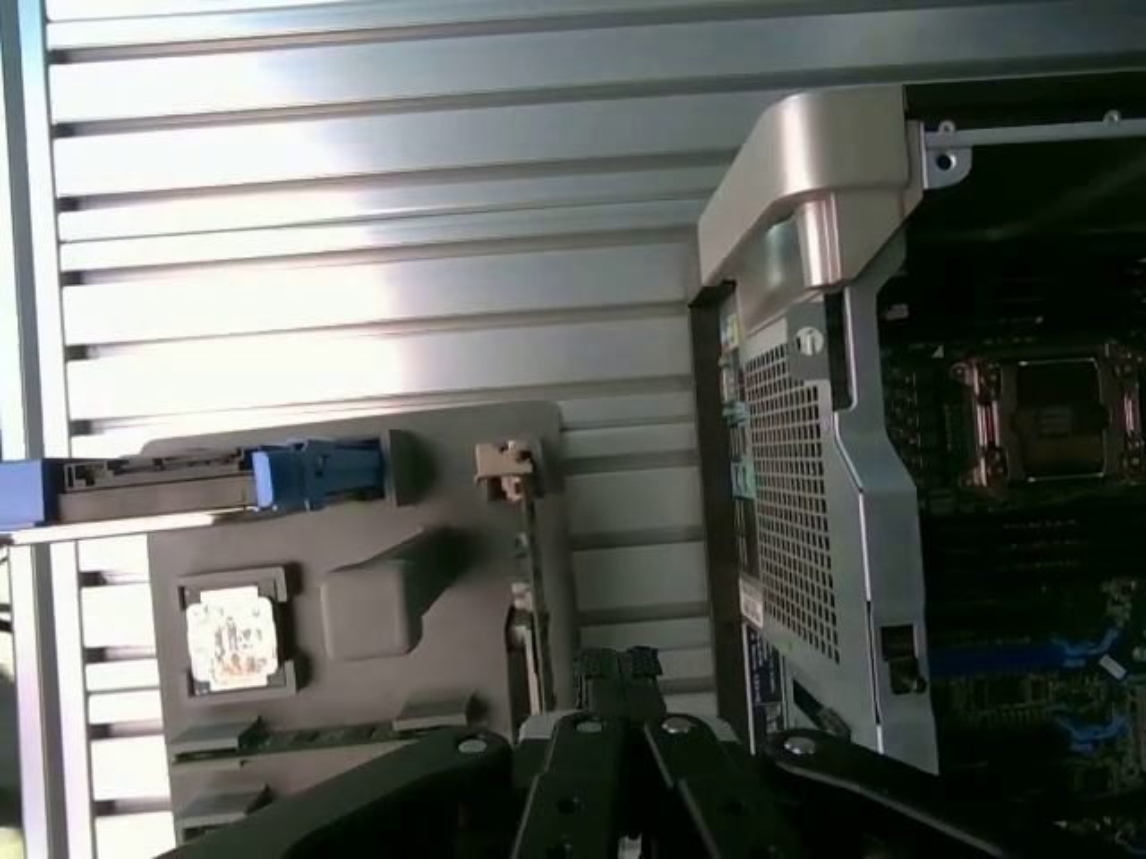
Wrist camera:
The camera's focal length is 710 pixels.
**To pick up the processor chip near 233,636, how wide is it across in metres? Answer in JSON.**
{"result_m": 0.044}

